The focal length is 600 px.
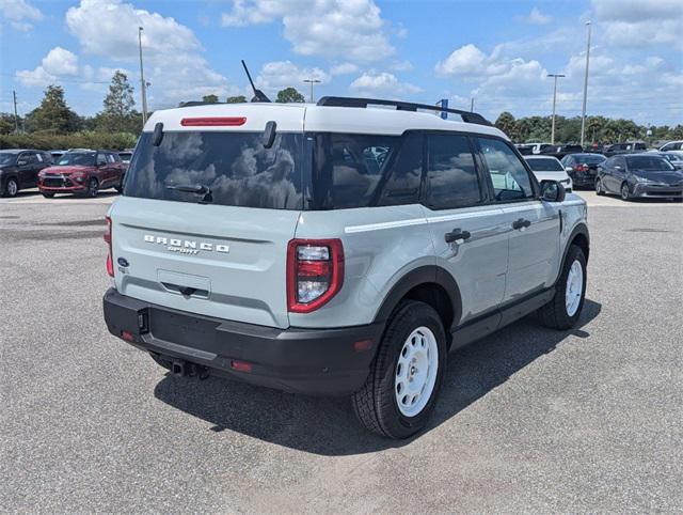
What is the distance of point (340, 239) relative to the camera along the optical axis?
3.09 metres

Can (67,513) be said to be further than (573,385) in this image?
No

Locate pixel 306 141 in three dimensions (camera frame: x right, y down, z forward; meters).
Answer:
(-0.19, -0.62, 3.19)

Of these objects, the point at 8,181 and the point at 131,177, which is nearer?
the point at 131,177

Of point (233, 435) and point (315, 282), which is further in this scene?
point (233, 435)

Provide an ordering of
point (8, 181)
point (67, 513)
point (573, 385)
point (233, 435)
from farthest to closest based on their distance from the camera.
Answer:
1. point (8, 181)
2. point (573, 385)
3. point (233, 435)
4. point (67, 513)

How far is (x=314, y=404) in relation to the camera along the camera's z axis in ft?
13.9

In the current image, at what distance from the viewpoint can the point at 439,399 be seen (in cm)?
432

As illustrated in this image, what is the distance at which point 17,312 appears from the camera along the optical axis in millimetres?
6480

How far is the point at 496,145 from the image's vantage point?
484 cm

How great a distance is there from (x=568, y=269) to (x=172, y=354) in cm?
391

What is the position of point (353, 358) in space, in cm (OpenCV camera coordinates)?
(7, 55, 325)

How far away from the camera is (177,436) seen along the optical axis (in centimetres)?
374

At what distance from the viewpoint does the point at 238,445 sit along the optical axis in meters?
3.65

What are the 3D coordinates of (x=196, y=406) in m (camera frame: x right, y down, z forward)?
(-1.01, 1.04, 4.18)

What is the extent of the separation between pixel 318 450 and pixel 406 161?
1.85 metres

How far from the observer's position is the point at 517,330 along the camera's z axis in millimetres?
5969

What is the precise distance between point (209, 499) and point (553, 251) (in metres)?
3.71

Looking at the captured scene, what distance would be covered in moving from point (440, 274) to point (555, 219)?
209cm

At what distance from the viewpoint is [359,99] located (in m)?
3.63

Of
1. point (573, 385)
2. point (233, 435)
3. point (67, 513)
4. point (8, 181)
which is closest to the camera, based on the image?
point (67, 513)

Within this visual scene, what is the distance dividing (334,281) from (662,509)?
79.2 inches

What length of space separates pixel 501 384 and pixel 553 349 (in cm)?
106
